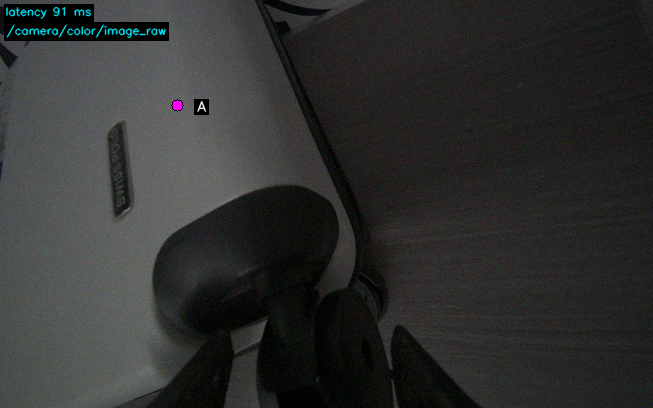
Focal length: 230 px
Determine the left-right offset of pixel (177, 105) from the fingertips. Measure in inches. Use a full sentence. Measured left/right from the fingertips, pixel (177, 105) sits 2.7 inches to the left.
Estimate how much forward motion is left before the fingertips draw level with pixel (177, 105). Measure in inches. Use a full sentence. Ignoring sideways offset, pixel (177, 105) is ahead of the fingertips along the tool axis by 2.7 inches.
